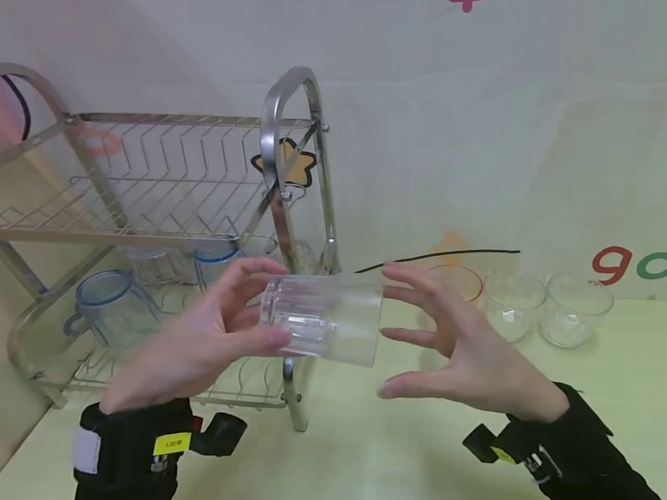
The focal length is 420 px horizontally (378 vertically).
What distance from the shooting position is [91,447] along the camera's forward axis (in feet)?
1.02

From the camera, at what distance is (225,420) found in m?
0.34

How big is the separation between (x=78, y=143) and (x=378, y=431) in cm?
52.4

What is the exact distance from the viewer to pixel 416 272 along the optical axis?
12.50 inches

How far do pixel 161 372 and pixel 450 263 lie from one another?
0.44 m

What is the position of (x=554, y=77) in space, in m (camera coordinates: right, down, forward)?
(0.247, -0.215, 0.439)

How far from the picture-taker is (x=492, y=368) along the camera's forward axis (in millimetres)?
303

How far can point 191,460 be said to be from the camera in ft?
1.67

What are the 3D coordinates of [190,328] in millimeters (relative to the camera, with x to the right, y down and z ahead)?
(-104, 64, 325)

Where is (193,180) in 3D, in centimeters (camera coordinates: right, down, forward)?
(-16.1, -9.0, 50.5)

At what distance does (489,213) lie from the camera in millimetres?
565

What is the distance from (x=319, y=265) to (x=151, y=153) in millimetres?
257

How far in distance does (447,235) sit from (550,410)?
0.34 m

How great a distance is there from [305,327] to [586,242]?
46.7cm

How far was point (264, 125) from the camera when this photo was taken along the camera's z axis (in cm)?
33.5

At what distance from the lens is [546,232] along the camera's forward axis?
1.890 feet

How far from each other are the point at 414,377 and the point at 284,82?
0.28 meters

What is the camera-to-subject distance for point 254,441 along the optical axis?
0.51 meters
